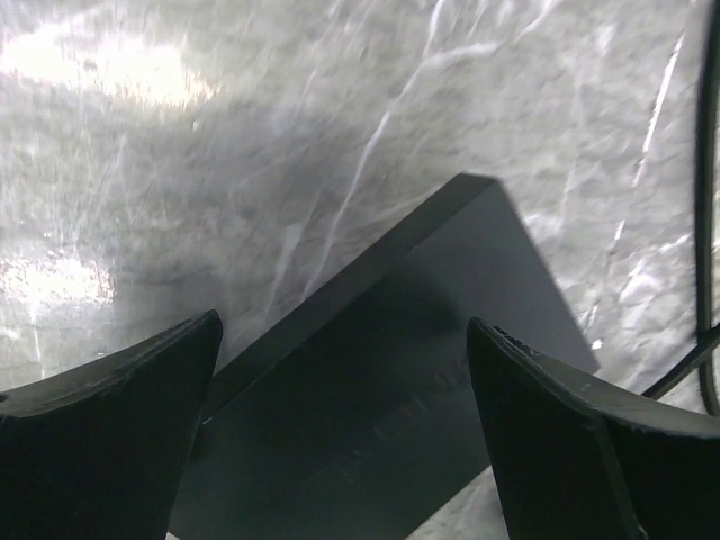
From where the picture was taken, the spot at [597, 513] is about 0.069 m away.
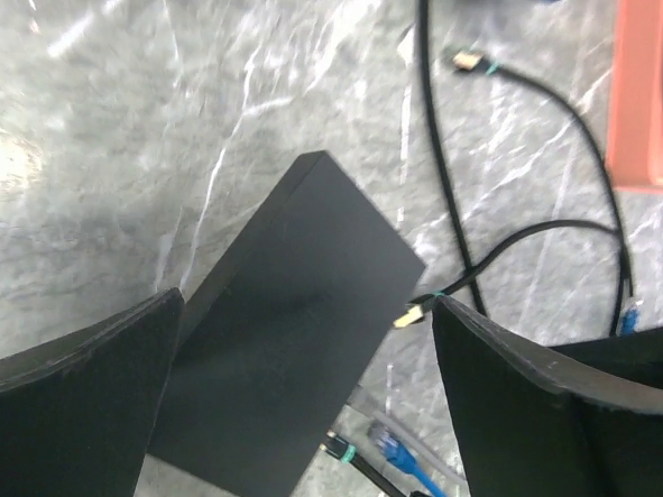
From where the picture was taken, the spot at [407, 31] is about 0.274 m away.
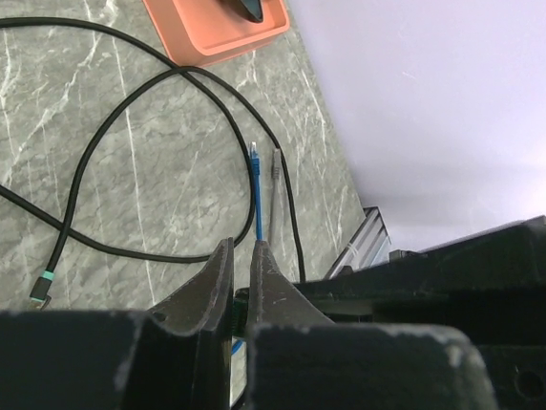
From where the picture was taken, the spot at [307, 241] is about 0.576 m away.
